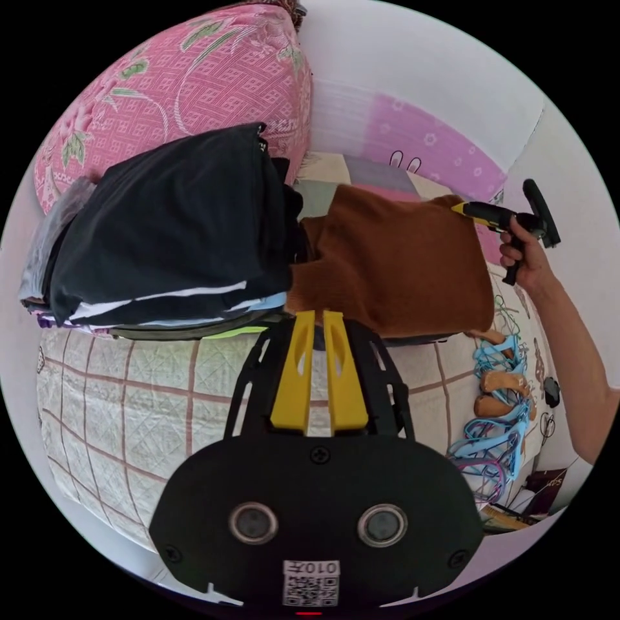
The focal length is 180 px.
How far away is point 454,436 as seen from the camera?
13.28 inches

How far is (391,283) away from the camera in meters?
0.26

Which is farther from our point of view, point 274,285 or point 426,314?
point 426,314

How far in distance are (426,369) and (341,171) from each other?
3.038 feet

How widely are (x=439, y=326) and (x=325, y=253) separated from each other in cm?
22.7

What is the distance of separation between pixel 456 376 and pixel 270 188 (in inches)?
24.22

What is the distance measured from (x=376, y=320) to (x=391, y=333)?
0.114ft

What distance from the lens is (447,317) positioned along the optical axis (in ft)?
0.86

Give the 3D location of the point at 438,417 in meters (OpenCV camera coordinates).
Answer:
(0.327, 0.267, 0.361)

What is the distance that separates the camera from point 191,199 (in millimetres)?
118

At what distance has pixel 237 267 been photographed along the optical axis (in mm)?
130

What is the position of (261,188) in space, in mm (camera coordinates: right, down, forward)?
(-46, -112, 133)

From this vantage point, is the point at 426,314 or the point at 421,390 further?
the point at 421,390

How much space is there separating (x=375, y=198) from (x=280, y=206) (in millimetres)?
249

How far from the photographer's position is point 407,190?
753 mm

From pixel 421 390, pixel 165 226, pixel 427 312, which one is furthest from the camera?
pixel 421 390

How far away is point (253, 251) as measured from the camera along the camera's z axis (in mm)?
128

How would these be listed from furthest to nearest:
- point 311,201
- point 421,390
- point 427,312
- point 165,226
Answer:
1. point 311,201
2. point 421,390
3. point 427,312
4. point 165,226

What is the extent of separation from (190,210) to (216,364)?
0.32m

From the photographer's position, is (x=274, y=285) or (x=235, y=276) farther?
(x=274, y=285)

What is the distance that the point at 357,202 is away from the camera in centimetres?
30.7

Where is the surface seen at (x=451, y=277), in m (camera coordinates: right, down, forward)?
(0.253, -0.070, 0.273)

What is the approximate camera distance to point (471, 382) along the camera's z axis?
0.41 meters
